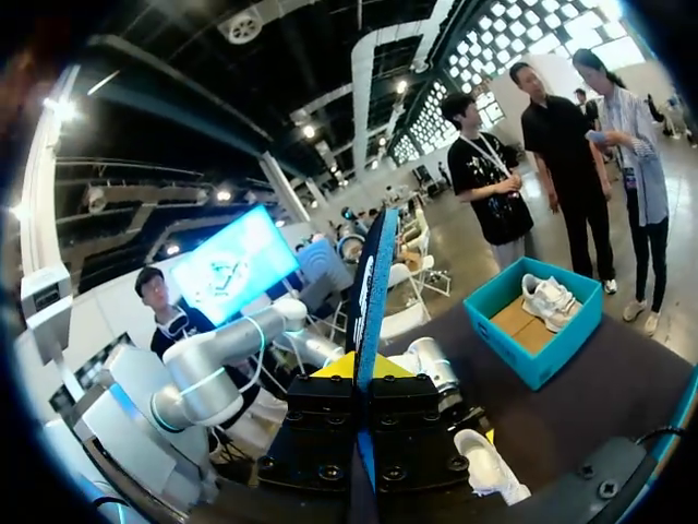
What's the depth to the surface at (508,293), in m?
0.7 m
What's the depth to the surface at (484,162), in m?
1.1 m
how far between the surface at (544,248) and the surface at (437,298)
Answer in m.
1.5 m
The surface at (544,248) or the surface at (517,350): which one is nearer the camera?
The surface at (517,350)
From where this photo was taken, how far away is the surface at (437,298), in m?
2.7 m
Please report the distance between the lens and the surface at (433,140). Answer in m.
6.4 m
If I'm looking through this camera, how far away is the surface at (336,149), in m?
6.9 m
